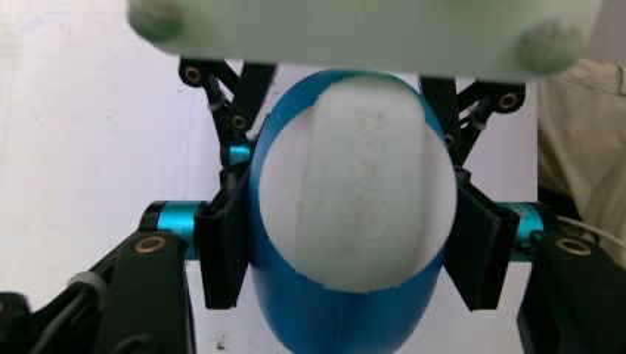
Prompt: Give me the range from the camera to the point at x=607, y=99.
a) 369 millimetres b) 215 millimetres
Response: a) 369 millimetres

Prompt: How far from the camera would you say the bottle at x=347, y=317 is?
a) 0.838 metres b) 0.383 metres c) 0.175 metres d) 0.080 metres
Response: d) 0.080 metres

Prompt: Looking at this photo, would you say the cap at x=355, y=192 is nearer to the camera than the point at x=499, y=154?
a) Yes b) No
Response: a) Yes

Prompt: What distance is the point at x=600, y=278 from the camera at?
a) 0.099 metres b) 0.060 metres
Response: b) 0.060 metres

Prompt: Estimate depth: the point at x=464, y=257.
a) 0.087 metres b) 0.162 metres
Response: a) 0.087 metres

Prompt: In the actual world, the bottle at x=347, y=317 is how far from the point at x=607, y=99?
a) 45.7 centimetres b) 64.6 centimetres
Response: a) 45.7 centimetres

